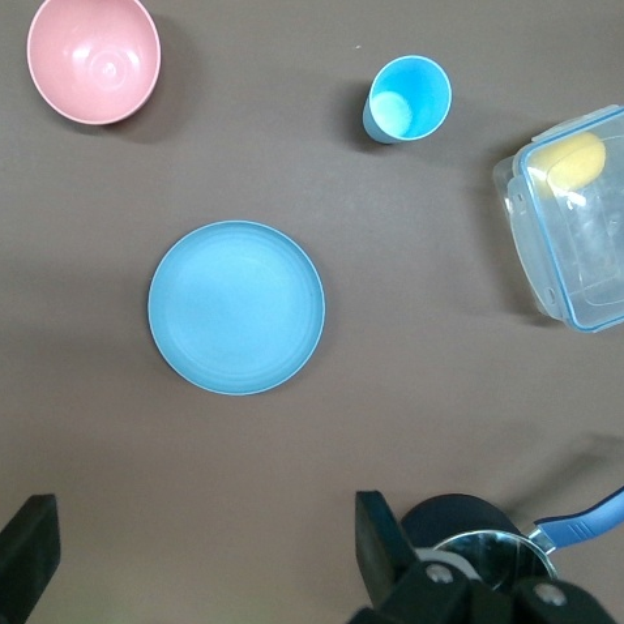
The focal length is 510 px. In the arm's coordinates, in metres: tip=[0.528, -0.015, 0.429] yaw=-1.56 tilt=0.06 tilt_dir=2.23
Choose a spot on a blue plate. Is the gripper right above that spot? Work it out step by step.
Blue plate: at (236, 306)
Spot straight below the gripper: (247, 310)
Offset right in the picture ≈ -0.012 m
Offset up in the picture ≈ 0.005 m
Picture right, in the arm's axes = (cos(yaw), sin(yaw)) = (cos(-1.56), sin(-1.56)) = (0.011, -1.000)
Picture up, in the arm's axes = (-sin(yaw), cos(yaw)) = (1.000, 0.011)
Move = offset right · picture right + offset up · picture up = -0.012 · (0.011, -1.000) + 0.005 · (1.000, 0.011) = (0.005, 0.012) m
New position = tip + move = (0.528, -0.015) + (0.005, 0.012) = (0.533, -0.003) m
Distance to move = √(0.005² + 0.012²) = 0.013 m
Lined up (within 0.02 m)? 0.013 < 0.02, so yes
